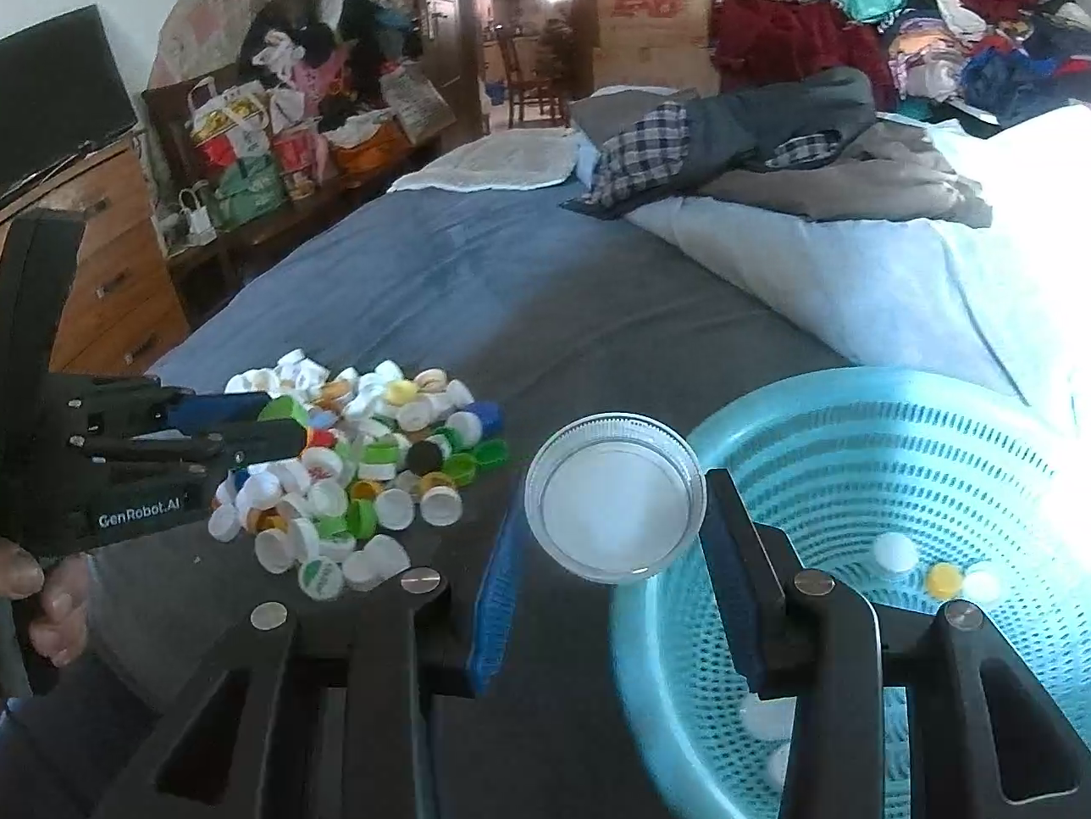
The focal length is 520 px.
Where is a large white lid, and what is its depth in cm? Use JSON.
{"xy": [615, 499], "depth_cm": 10.7}
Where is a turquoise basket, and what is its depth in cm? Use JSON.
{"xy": [789, 431], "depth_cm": 32.8}
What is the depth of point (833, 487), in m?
0.350
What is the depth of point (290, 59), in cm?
131.8
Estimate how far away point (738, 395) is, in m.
0.490
